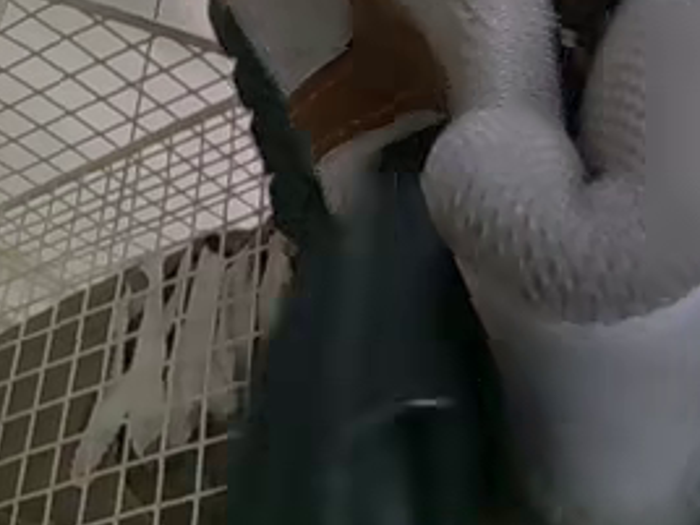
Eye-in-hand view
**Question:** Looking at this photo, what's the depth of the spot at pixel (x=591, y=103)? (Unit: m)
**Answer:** 0.062 m

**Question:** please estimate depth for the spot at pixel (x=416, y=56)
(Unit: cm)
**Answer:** 8.2 cm

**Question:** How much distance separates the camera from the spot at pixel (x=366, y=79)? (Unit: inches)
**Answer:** 3.4 in

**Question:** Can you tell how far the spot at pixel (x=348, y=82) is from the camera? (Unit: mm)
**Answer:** 89 mm

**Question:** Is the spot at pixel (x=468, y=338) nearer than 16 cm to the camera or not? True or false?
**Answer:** True

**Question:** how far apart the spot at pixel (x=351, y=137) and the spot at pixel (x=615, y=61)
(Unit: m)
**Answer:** 0.032 m

